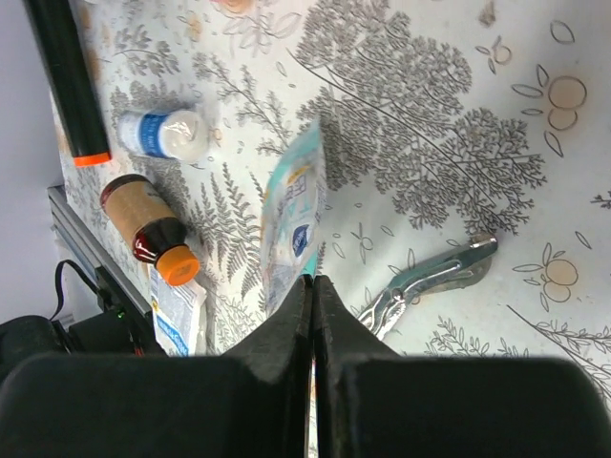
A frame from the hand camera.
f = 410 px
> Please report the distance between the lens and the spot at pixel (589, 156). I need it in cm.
About 12.6 cm.
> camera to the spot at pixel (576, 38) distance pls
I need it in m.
About 0.121 m from the camera.
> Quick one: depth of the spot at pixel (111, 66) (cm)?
I'd estimate 36.7 cm.
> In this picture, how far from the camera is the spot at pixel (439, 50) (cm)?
The depth is 15.2 cm.
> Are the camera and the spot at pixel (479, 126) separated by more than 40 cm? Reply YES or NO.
NO
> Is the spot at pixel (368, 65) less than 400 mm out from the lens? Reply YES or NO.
YES
